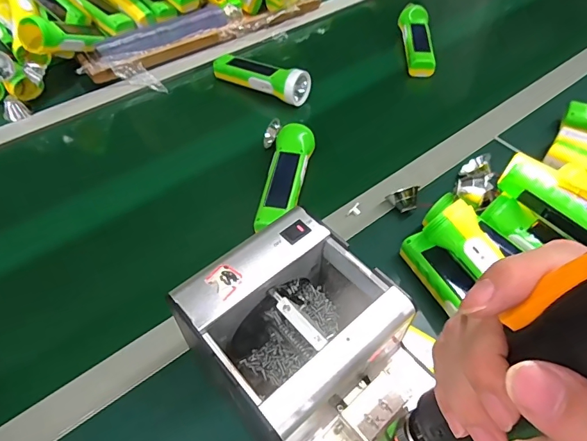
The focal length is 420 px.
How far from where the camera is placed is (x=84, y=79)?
71.5 cm

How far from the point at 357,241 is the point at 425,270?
0.091m

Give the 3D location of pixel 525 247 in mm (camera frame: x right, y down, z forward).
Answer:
(253, 30, 457)

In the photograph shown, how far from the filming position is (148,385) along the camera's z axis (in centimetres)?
39.3

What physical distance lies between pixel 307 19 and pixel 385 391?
775mm

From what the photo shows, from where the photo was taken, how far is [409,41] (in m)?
0.741

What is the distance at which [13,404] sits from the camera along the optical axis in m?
1.072

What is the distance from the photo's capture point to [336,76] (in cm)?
94.3

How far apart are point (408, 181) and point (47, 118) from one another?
0.569m

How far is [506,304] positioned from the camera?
145 millimetres

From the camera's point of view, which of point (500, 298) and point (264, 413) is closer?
point (500, 298)

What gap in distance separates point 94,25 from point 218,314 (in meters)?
0.679

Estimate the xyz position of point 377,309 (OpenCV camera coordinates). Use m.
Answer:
(0.056, 0.060, 0.283)

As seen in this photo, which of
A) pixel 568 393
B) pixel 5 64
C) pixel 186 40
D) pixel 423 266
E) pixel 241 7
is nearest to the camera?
pixel 568 393

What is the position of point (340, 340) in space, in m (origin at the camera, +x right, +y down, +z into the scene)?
(0.030, 0.077, 0.269)

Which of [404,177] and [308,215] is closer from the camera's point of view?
[308,215]

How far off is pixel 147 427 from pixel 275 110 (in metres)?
0.504

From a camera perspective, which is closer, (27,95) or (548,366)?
(548,366)

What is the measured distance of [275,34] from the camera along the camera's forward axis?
2.639 ft

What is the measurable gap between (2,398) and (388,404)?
1.165 metres

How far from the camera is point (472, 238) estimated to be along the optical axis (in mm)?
407

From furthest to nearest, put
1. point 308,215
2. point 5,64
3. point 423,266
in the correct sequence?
point 5,64, point 423,266, point 308,215

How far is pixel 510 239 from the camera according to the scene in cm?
46.3
